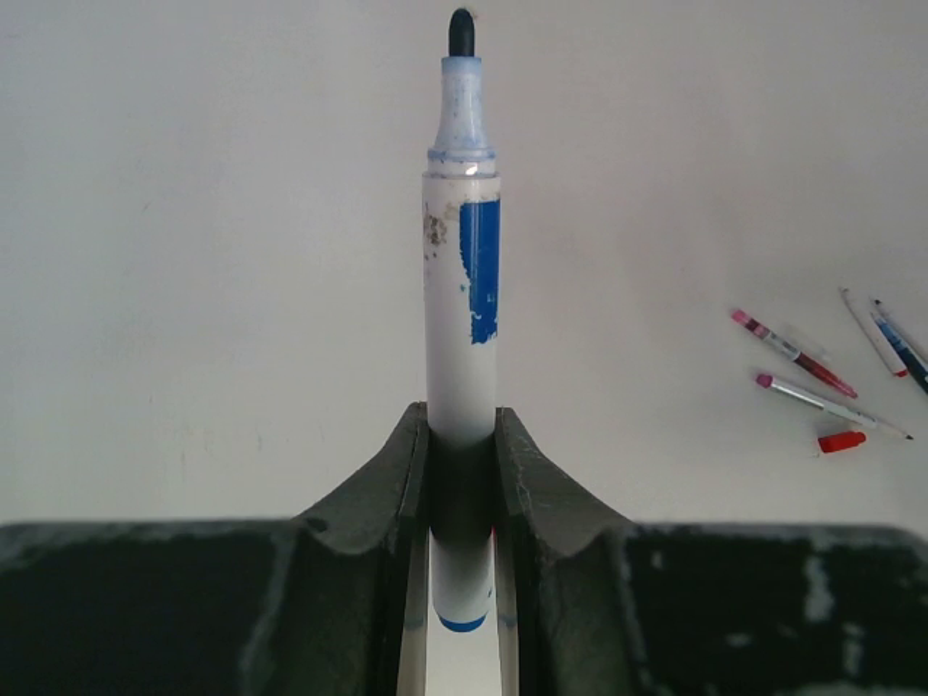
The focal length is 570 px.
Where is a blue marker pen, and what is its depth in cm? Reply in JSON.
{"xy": [458, 180], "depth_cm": 10.1}
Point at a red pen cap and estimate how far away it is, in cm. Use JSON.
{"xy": [835, 442], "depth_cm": 43.1}
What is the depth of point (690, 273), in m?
0.464
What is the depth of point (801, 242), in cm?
48.9
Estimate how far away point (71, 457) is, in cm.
35.6
